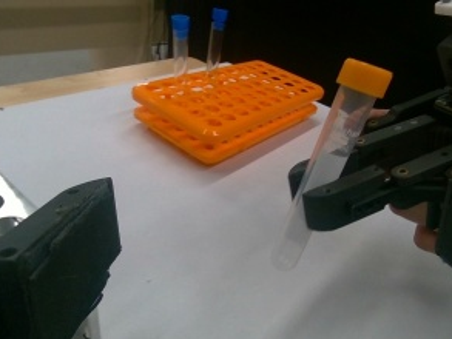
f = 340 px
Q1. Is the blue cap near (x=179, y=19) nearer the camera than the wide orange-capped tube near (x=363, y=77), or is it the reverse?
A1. wide orange-capped tube

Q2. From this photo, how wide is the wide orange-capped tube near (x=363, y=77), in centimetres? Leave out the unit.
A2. 1.1

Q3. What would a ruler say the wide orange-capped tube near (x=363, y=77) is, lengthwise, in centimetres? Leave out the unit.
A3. 1.9

